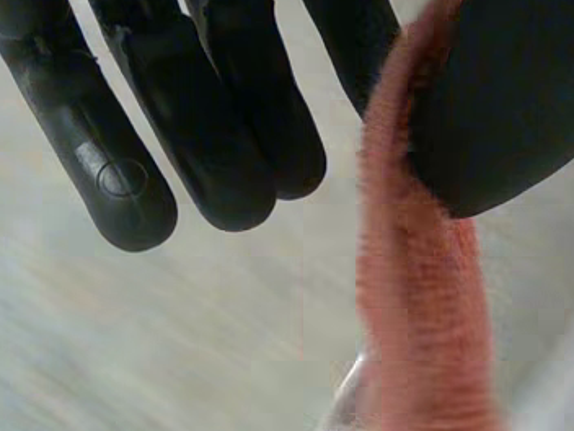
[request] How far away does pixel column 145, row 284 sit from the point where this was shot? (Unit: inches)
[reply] 24.0 in.
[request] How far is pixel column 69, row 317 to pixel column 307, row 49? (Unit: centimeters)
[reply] 34.2 cm.
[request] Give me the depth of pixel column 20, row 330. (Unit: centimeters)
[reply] 61.1 cm.
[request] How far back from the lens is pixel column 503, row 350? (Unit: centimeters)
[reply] 59.8 cm.
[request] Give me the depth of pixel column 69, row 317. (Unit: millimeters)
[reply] 611 mm.
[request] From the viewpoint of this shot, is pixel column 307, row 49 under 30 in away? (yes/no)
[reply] Yes.
